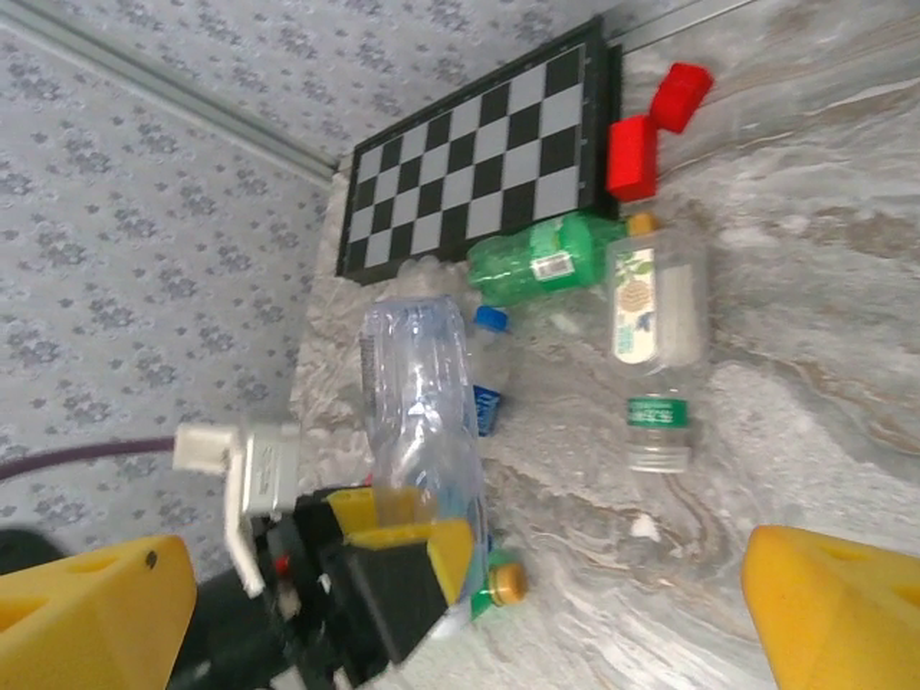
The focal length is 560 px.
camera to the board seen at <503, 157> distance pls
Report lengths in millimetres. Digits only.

529

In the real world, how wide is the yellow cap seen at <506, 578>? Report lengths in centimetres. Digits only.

2.9

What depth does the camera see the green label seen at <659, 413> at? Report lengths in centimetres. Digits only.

37.1

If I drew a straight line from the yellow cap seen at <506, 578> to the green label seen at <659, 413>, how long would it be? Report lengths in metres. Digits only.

0.181

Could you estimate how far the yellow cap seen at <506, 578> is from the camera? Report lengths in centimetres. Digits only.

43.9

